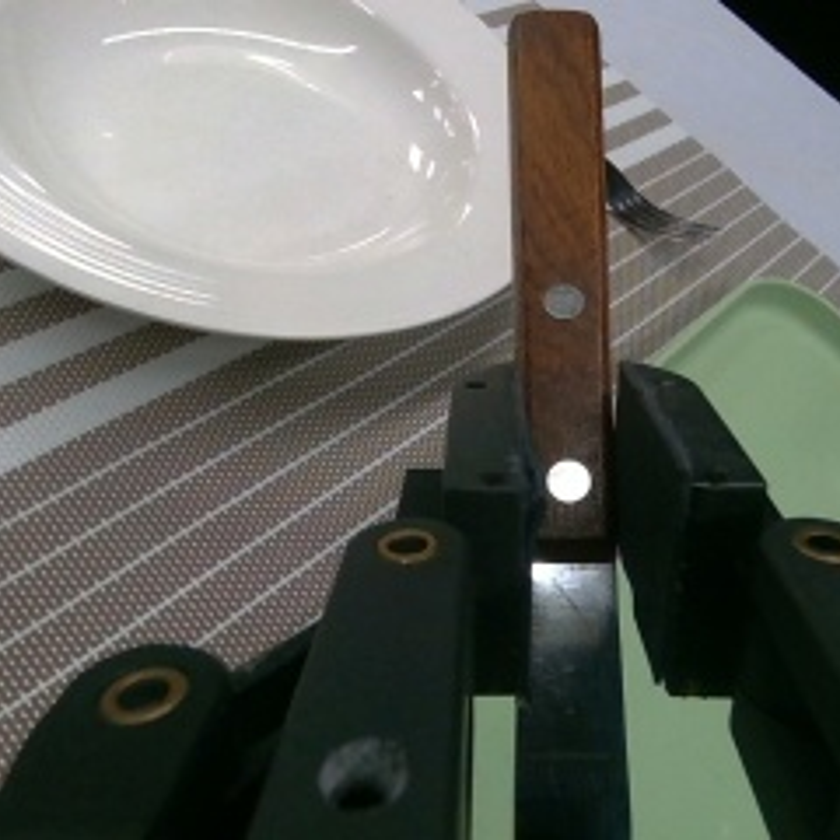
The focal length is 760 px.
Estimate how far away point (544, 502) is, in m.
0.095
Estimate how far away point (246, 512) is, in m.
0.201
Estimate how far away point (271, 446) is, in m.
0.214
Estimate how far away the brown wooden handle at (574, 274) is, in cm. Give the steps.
Actual size ≈ 1.2 cm
Edges: (520, 276), (608, 273)
Apparent size = √((608 - 520)² + (276 - 273)²) = 88 px
Depth = focal length × actual size / apparent size = 760 × 1.2 / 88 = 10.4 cm
